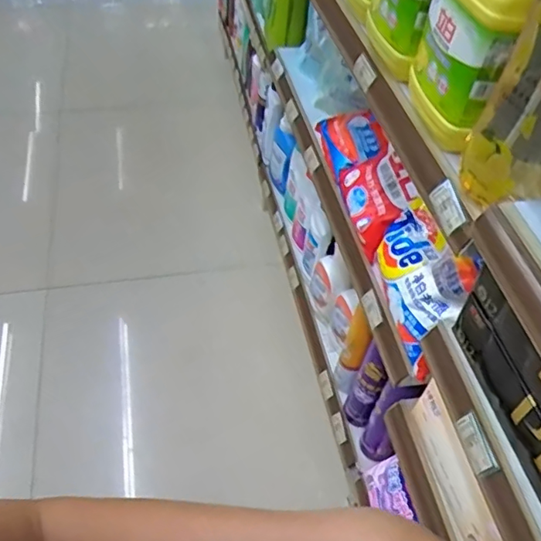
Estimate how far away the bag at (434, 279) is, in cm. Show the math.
Edges: (415, 199), (424, 381)
Real span ~ 25.5 cm
Apparent span = sqrt((424 - 415)**2 + (381 - 199)**2) = 182 px
Focal length ~ 570 px
Depth = focal length * real span / apparent span = 570 * 25.5 / 182 = 79.9 cm
